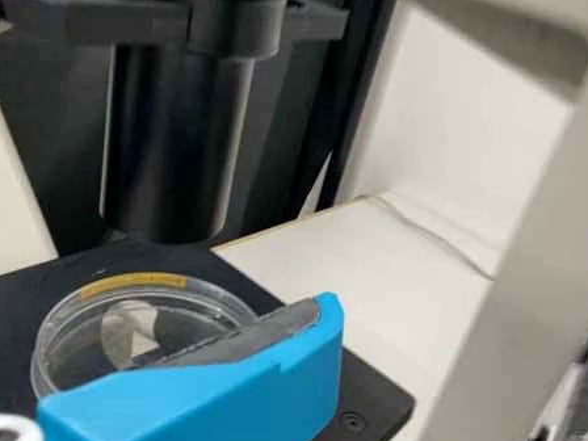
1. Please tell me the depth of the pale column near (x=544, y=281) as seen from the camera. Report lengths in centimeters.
14.3 cm
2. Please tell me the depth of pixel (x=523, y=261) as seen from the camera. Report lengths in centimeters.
14.5 cm
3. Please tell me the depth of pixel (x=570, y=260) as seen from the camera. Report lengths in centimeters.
13.8 cm
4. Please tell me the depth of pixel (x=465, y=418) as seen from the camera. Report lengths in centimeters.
16.5 cm
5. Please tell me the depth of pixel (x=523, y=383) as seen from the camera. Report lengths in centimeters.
15.2 cm
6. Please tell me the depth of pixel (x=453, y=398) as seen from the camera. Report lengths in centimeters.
16.6 cm
